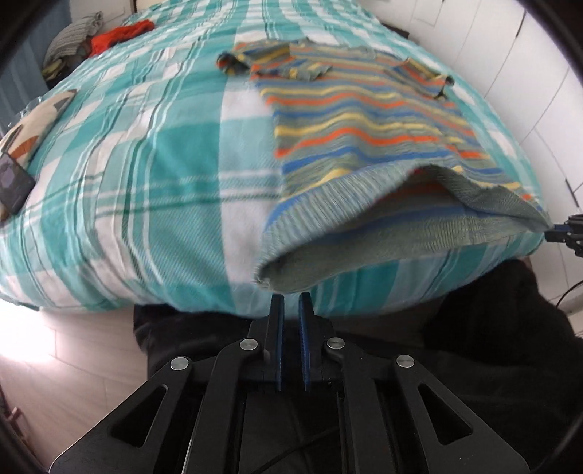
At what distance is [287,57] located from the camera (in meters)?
0.290

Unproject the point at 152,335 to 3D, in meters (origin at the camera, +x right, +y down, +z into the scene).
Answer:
(-0.169, 0.116, 0.223)

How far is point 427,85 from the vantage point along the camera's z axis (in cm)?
30.6

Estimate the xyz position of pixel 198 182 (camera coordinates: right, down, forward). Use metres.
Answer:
(-0.080, -0.052, 0.185)

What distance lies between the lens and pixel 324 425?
5.45 inches

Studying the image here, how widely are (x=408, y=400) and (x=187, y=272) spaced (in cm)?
19.3

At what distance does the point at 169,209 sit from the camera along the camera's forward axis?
180mm

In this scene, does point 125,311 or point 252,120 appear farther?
point 125,311

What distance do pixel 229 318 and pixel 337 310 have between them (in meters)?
0.121

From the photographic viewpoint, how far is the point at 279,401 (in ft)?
0.523

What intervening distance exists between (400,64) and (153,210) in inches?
22.21

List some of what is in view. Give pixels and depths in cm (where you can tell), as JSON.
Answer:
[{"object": "teal plaid bed", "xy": [145, 164], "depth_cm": 18.2}, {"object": "red garment", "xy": [120, 32]}, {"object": "phone", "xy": [14, 182]}, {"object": "small striped knit sweater", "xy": [364, 120], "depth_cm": 21.5}]

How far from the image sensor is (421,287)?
24.7 centimetres

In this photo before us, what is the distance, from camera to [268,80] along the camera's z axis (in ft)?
0.805

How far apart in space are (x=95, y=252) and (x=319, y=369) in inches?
9.33

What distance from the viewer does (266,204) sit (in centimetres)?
19.1

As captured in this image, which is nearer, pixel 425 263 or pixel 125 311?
pixel 425 263
